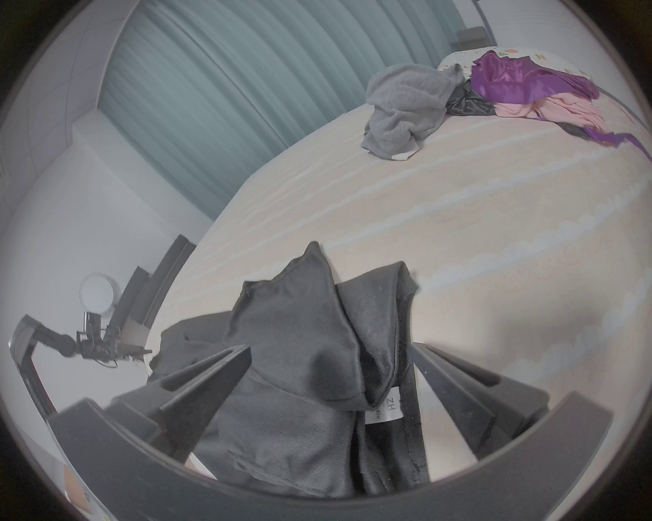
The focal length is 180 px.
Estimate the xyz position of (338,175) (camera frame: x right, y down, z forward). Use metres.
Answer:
(0.025, -0.158, 0.311)

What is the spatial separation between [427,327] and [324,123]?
1.533m

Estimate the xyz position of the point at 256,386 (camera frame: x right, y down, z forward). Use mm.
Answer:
(-68, 125, 145)

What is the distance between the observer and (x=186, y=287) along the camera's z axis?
521 millimetres

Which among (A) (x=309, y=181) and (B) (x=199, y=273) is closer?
(A) (x=309, y=181)

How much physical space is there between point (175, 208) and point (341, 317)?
105.59 inches

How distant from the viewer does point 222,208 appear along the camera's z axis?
2070 mm

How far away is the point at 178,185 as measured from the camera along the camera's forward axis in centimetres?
180.1

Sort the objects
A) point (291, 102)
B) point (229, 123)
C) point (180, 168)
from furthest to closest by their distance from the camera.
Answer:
point (180, 168), point (229, 123), point (291, 102)

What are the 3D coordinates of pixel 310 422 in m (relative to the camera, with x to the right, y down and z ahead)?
(-0.011, 0.119, 0.101)

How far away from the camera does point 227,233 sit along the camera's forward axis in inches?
21.57

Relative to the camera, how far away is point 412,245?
145 millimetres

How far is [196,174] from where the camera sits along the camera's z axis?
1.684 m

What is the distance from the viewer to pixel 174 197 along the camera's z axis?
1789 millimetres

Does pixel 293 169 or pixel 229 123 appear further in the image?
pixel 229 123

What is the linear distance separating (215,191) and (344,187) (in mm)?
2244

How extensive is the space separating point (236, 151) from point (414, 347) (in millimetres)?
1961

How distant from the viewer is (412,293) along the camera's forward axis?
0.122m

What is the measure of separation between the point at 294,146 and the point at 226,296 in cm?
108.0

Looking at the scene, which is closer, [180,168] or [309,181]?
[309,181]

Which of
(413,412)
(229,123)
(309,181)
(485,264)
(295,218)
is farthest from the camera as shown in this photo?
(229,123)

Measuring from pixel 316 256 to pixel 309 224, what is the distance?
0.083 meters

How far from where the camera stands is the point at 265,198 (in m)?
0.513
